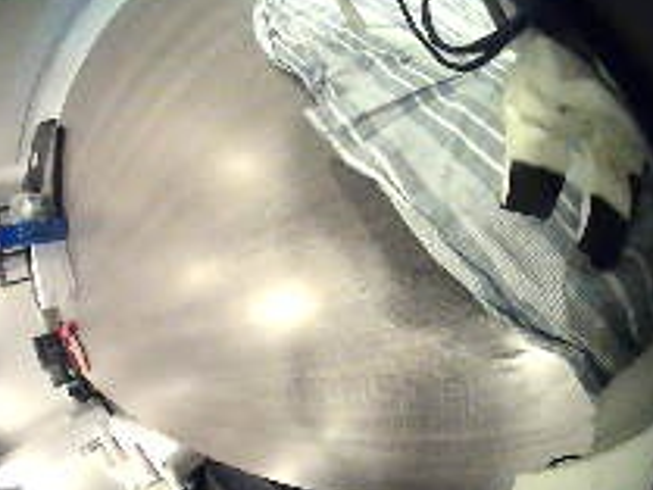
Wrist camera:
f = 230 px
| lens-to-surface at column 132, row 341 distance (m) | 0.298 |
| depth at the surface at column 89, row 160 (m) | 0.342 |
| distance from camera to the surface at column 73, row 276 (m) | 0.414 |
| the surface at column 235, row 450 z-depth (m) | 0.221 |
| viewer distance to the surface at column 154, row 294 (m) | 0.260 |
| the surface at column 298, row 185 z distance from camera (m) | 0.186 |
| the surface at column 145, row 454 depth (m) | 1.003 |
